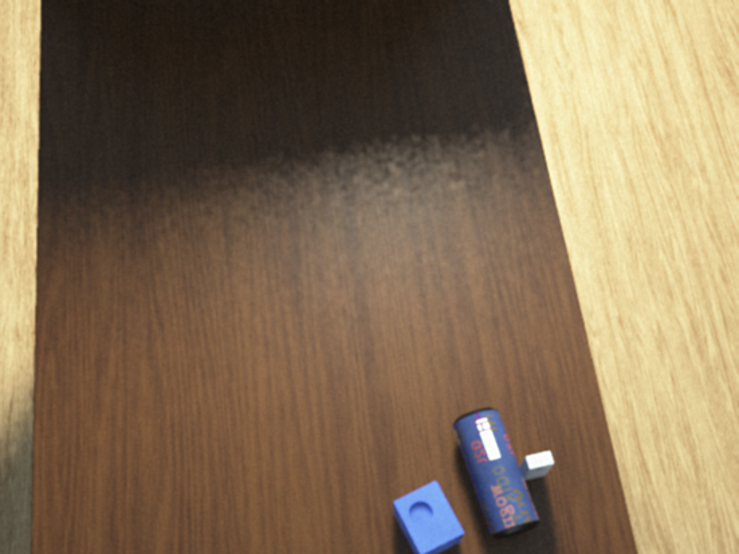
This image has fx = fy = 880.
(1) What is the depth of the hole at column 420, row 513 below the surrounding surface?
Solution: Around 0.4 cm.
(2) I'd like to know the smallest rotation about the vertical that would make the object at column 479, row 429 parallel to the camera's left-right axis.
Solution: Around 73°.
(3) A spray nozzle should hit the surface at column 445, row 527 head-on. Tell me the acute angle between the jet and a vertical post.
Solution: Around 0°.
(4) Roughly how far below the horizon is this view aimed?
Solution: Around 66°.
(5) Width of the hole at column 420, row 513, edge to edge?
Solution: Around 2.5 cm.
